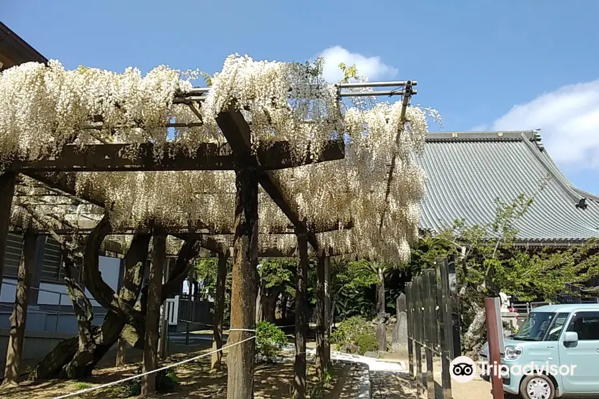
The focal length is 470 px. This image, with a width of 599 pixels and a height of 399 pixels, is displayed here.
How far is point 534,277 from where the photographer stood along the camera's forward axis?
896 cm

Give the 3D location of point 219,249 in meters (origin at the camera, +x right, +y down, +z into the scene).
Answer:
(-1.46, 0.91, 8.65)

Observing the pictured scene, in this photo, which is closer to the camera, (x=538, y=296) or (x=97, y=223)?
(x=97, y=223)

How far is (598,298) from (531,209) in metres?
4.08

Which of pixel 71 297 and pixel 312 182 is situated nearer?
pixel 312 182

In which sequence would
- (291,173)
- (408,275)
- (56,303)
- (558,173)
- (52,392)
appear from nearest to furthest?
1. (291,173)
2. (52,392)
3. (56,303)
4. (408,275)
5. (558,173)

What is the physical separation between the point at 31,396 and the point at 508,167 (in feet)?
55.5

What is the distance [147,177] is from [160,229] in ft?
3.86

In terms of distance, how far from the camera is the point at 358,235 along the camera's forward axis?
7.00 metres

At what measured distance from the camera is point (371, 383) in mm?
7910

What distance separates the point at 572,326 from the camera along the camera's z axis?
20.7 ft

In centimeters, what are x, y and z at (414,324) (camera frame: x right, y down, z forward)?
(172, 187, 707)

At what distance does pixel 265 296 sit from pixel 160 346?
243 inches

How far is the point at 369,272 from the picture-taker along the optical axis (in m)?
13.8

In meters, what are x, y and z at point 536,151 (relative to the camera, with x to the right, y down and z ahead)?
(9.14, -1.86, 18.19)

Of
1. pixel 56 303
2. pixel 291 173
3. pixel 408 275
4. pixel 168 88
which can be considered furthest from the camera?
pixel 408 275

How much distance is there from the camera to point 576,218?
44.1 feet

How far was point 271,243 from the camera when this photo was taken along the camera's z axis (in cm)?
862

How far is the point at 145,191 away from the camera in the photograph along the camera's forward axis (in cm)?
543

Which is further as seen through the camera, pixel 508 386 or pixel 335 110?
pixel 508 386

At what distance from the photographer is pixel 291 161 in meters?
3.56

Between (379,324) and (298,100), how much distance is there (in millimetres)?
10772

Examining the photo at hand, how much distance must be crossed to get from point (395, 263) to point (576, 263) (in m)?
4.15
